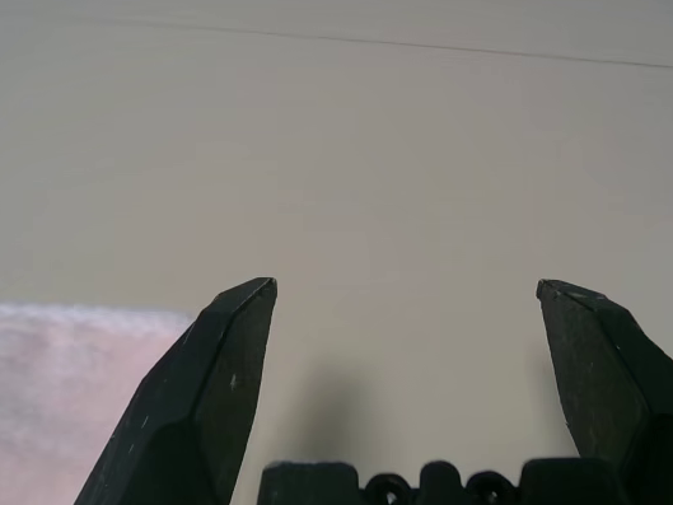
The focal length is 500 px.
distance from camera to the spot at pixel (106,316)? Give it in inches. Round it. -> 7in.
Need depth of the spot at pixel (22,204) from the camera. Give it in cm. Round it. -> 24cm.
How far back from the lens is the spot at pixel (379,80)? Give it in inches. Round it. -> 13in.
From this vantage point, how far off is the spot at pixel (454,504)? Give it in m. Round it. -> 0.06m.
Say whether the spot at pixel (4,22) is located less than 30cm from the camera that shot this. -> No.
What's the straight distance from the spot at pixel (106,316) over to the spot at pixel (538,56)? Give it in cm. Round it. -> 32cm.
